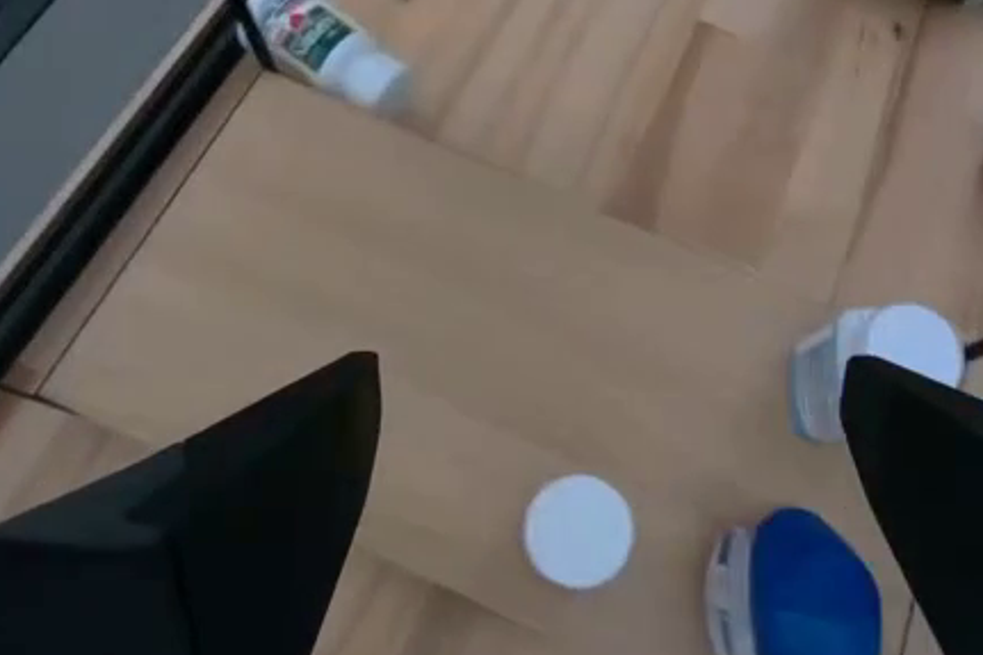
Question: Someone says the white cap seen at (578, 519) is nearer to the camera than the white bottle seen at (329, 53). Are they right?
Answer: Yes.

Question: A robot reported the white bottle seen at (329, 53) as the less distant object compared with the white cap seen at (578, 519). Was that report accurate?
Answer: No.

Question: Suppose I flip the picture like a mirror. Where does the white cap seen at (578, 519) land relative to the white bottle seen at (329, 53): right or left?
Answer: Left.

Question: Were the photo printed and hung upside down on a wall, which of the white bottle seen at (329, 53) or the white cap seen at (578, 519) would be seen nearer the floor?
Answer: The white bottle.

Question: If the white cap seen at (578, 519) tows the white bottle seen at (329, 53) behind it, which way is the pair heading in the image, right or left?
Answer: Right.

